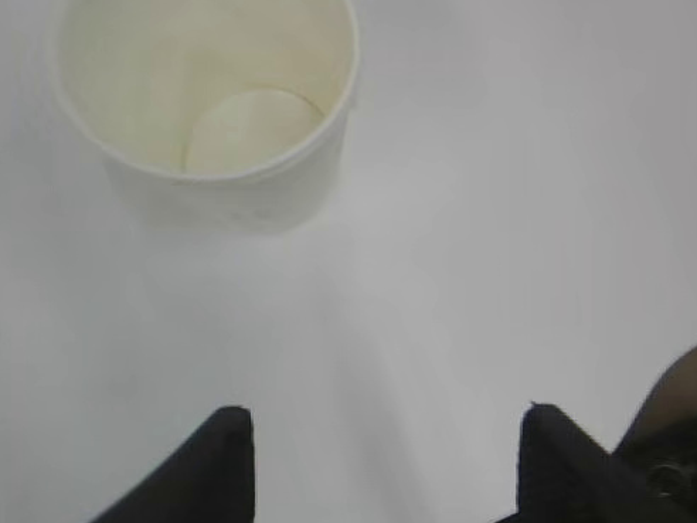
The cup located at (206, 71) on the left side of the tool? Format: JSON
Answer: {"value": true}
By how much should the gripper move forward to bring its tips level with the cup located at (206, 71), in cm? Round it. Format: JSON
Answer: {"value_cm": 13}
